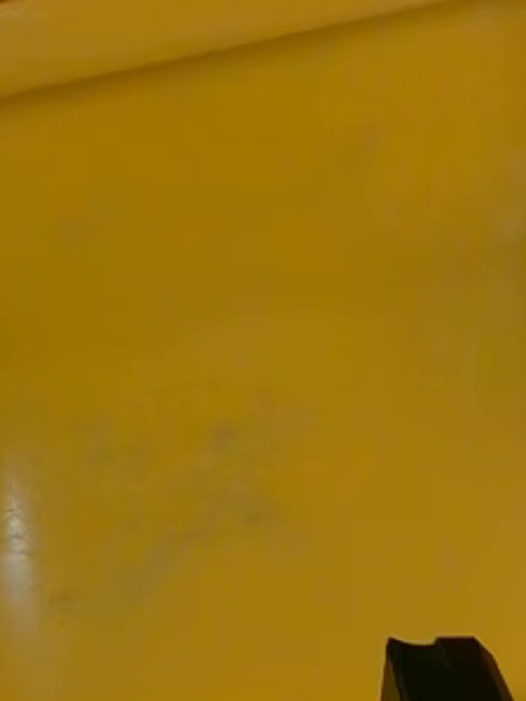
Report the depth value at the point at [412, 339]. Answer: Roughly 24.9 cm.
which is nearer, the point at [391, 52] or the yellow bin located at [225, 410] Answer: The point at [391, 52] is closest.
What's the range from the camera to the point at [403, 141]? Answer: I'd say 22.2 cm.
